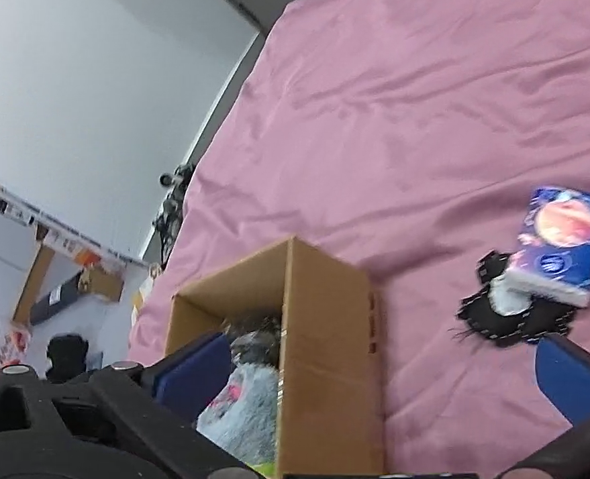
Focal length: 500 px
Q1. If I'm looking through this camera, how far away is pixel <490, 422> (cm)?
A1. About 27 cm.

Q2. What's the length of the vector from pixel <96, 121> to the tissue pack near <566, 244> (cm)?
A2. About 144 cm apart.

Q3. Is the tissue pack near <566, 244> out past 10 cm from the camera?
A3. yep

Q4. am i right that pixel <35, 80> is further from camera than pixel <415, 337>
A4. yep

Q5. Which is at a greater distance from the camera, pixel <239, 100> or pixel <96, 121>?
A5. Pixel <96, 121>.

Q6. So how far away from us is pixel <379, 289> in this picture (cm)?
A6. Maybe 37 cm.

Q7. What's the depth to pixel <294, 282> (cm)?
A7. Somewhere near 31 cm.

